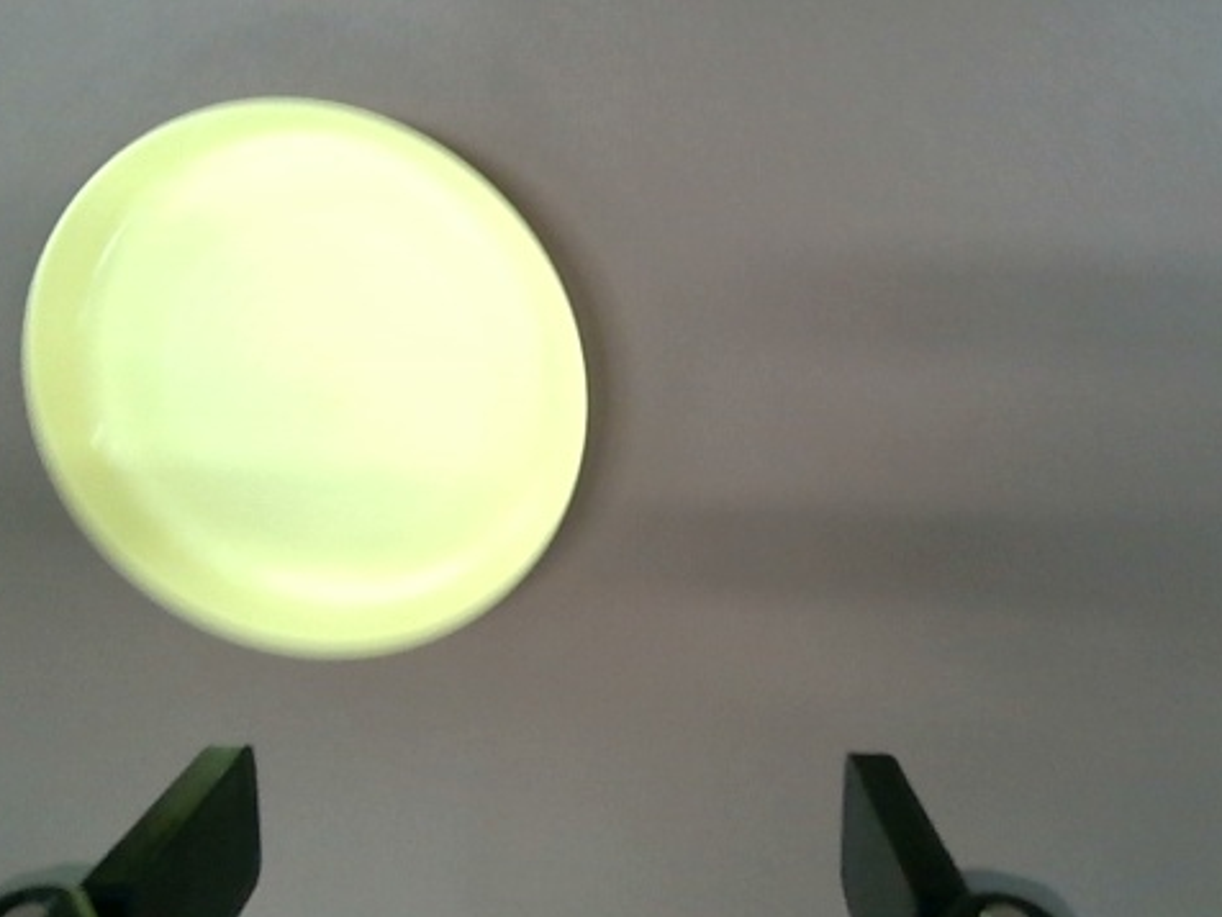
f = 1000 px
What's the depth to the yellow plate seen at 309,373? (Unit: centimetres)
It's roughly 33.5 centimetres from the lens.
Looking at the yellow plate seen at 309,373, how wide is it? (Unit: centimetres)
Best guess: 18.7 centimetres.
